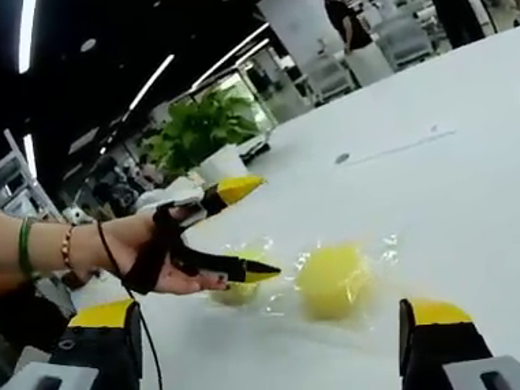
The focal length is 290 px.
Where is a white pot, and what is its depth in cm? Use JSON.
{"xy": [223, 165], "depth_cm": 90.2}
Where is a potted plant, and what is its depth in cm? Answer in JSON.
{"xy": [202, 131], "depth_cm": 85.7}
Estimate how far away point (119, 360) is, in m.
0.065
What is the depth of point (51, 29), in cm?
212.7
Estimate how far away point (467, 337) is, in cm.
6.6
